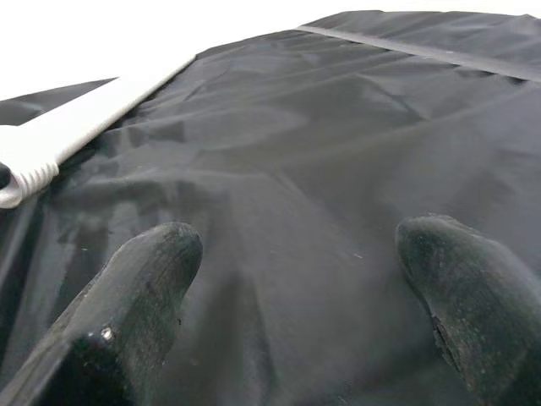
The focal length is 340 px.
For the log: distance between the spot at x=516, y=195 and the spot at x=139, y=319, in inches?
My estimate is 5.2 inches.
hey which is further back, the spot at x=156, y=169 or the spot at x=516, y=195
The spot at x=156, y=169 is more distant.
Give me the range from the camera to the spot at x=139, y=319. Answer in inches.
I'd estimate 2.6 inches.
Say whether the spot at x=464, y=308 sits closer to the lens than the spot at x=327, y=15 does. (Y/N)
Y
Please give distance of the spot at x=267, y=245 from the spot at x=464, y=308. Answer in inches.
~2.9 inches
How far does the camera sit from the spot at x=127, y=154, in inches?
It's 10.1 inches away.
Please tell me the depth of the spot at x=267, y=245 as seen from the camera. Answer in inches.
Looks like 5.2 inches.
